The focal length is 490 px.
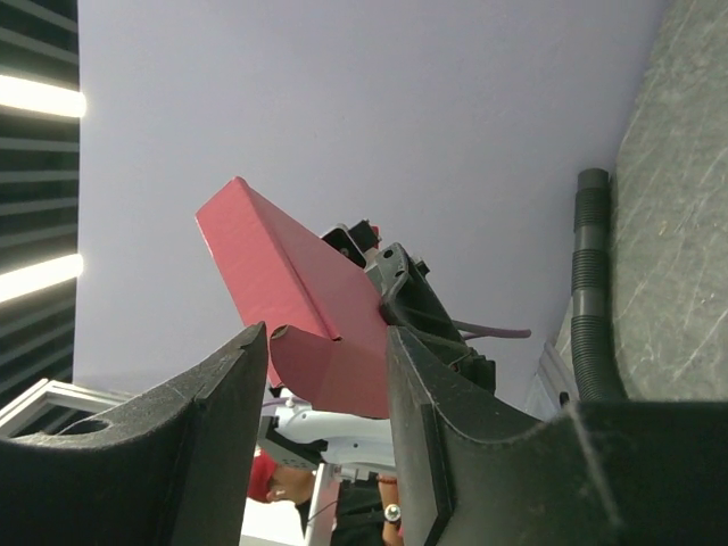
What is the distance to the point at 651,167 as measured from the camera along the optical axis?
63.3 cm

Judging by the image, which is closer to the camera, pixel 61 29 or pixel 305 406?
pixel 305 406

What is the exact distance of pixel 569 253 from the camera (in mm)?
812

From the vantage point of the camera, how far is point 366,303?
237mm

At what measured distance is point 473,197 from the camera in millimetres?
795

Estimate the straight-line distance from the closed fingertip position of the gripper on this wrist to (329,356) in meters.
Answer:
0.011

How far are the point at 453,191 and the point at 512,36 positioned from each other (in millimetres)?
238

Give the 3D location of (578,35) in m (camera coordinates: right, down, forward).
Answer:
(0.309, -0.343, 0.718)

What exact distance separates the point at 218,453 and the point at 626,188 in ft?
2.406

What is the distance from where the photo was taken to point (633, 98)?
73.8cm

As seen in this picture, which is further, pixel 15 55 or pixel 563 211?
pixel 15 55

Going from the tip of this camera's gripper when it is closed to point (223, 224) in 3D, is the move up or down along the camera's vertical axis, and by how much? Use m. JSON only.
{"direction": "up", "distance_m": 0.036}

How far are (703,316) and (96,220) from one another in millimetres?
891

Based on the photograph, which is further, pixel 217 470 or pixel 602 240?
pixel 602 240

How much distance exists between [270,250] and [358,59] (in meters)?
0.653

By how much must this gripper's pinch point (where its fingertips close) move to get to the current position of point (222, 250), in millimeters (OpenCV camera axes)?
(-42, -26, 34)

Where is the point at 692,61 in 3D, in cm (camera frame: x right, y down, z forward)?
(38.5, -24.7, 58.6)

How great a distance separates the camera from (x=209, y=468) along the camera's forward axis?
82 millimetres

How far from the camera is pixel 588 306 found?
2.195ft

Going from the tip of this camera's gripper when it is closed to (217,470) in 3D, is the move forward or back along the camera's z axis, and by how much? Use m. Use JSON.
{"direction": "back", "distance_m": 0.063}

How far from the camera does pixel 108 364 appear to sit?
3.069 ft

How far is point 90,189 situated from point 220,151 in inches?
9.72

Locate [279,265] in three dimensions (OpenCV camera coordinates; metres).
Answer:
(-0.030, -0.003, 0.171)

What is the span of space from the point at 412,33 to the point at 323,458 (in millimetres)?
607

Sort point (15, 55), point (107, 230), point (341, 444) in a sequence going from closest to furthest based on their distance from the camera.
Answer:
point (341, 444)
point (107, 230)
point (15, 55)

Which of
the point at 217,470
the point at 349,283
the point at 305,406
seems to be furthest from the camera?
the point at 305,406

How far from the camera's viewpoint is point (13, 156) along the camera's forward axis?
7.919ft
